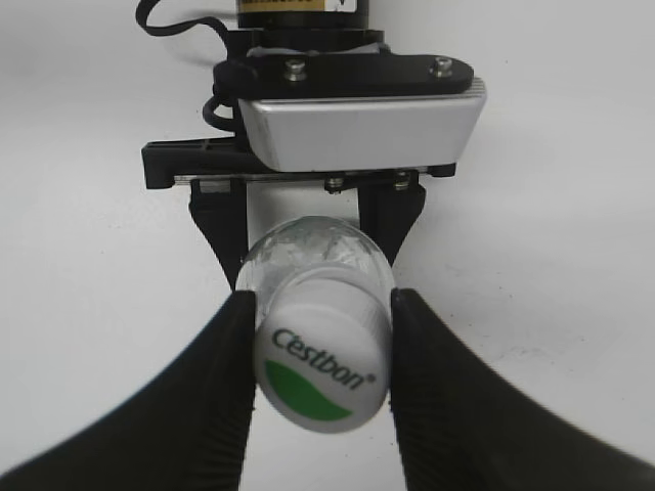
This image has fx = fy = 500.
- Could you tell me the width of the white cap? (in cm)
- 2.8 cm
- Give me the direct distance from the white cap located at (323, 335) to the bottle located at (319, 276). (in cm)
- 1.7 cm
